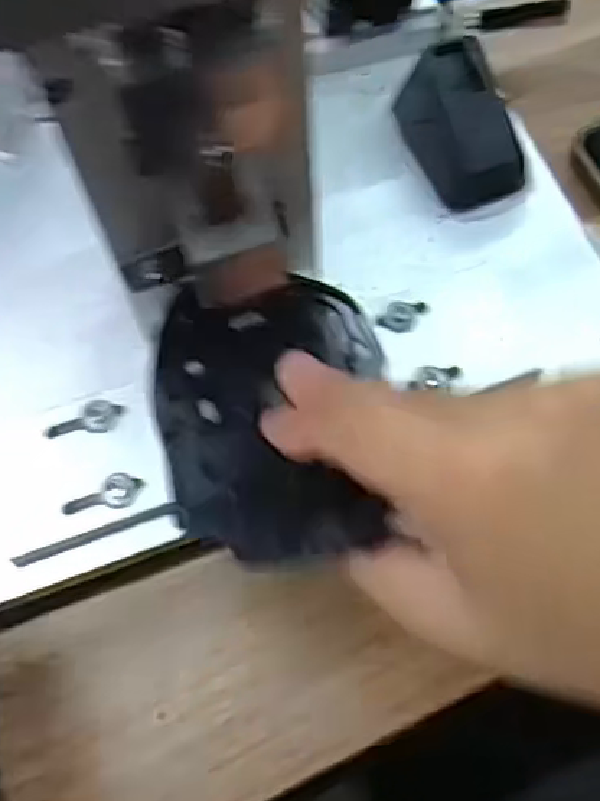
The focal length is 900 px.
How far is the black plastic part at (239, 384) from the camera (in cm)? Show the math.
Endpoints: (291, 274), (291, 562)
Physical span ≈ 9.2 cm
Apparent span = 562 - 274 = 288 px
Distance from the camera = focal length · physical span / apparent span = 900 · 9.2 / 288 = 28.8 cm
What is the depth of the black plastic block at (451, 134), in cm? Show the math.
Endpoints: (430, 44), (495, 202)
Physical span ≈ 7.4 cm
Apparent span = √((495 - 430)² + (202 - 44)²) = 171 px
Distance from the camera = focal length · physical span / apparent span = 900 · 7.4 / 171 = 38.9 cm
